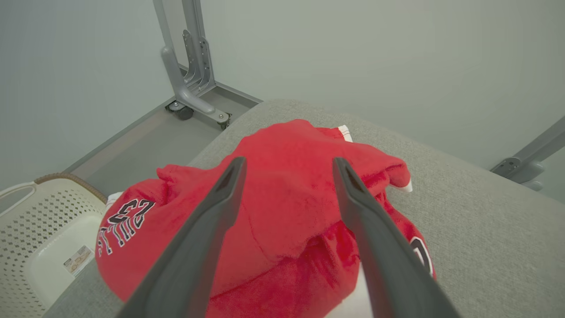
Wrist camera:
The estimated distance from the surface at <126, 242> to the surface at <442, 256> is 27.5 cm.
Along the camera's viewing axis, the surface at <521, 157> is 50.3 cm out.
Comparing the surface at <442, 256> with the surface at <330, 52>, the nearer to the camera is the surface at <442, 256>.
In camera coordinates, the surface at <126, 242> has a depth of 15.7 cm.
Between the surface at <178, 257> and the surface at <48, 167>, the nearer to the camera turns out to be the surface at <178, 257>.
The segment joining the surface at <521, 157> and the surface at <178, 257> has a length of 76.7 cm.
